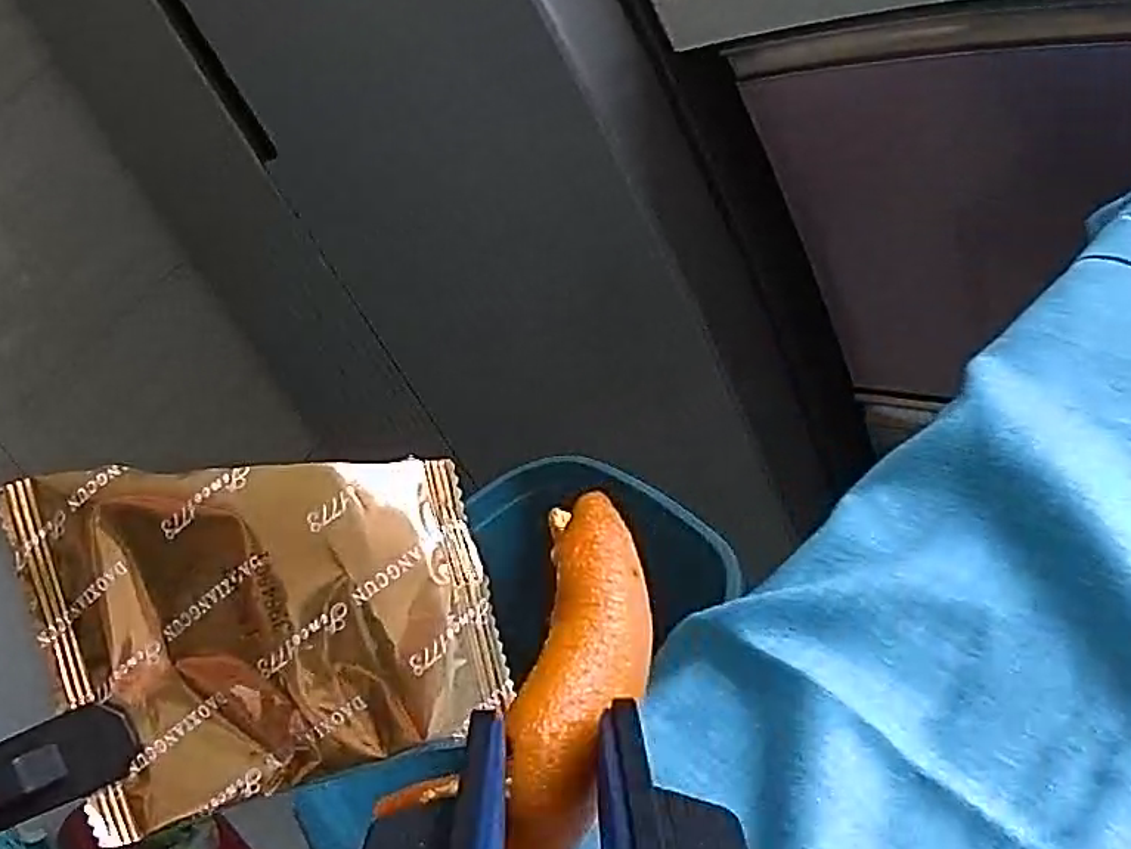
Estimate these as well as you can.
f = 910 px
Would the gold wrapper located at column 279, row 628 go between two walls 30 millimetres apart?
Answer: no
